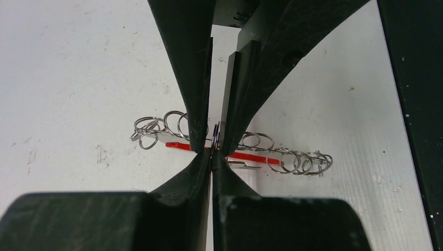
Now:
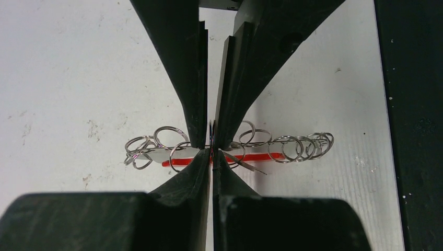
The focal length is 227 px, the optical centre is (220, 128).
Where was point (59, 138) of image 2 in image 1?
[66, 165]
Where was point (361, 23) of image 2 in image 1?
[370, 42]
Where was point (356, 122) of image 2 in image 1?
[374, 141]
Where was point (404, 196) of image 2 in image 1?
[431, 216]
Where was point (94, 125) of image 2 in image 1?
[103, 150]
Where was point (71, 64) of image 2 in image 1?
[77, 88]
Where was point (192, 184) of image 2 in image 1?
on the gripper
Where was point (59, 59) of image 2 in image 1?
[65, 84]
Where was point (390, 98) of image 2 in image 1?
[407, 115]
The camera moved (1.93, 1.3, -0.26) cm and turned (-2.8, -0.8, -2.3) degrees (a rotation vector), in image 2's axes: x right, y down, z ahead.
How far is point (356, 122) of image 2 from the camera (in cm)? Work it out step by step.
Same point in image 1: (374, 141)
Lens distortion: small
Corrected for the turn = (374, 141) rotated by (2.8, 0.8, 2.3) degrees = (378, 136)
Shift in x = 378 − 356 = 22 px
Pixels from centre = 378 − 220 = 158 px
Depth = (focal length × move right − pixels from centre × move ahead) / shift = (227 × 1.93 − 158 × (-0.26)) / 22 = (438.11 − (-41.08)) / 22 = 479.19 / 22 = 21.8 cm
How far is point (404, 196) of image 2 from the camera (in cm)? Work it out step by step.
Same point in image 1: (431, 216)
Lens distortion: small
Corrected for the turn = (431, 216) rotated by (2.8, 0.8, 2.3) degrees = (430, 213)
Shift in x = 430 − 404 = 26 px
Pixels from centre = 430 − 220 = 210 px
Depth = (focal length × move right − pixels from centre × move ahead) / shift = (227 × 1.93 − 210 × (-0.26)) / 26 = (438.11 − (-54.6)) / 26 = 492.71 / 26 = 19.0 cm
